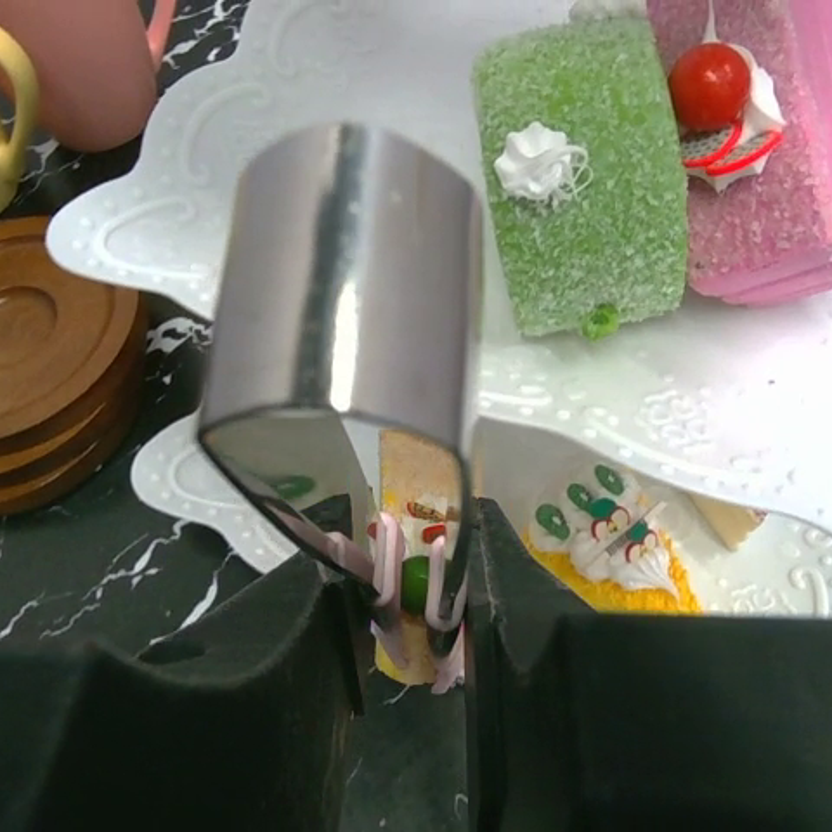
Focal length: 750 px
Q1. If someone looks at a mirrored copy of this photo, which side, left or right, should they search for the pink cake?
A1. Left

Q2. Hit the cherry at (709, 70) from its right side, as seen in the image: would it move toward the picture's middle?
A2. Yes

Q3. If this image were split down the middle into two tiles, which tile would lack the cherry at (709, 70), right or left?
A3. Left

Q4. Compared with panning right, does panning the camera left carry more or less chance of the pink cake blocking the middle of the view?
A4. Less

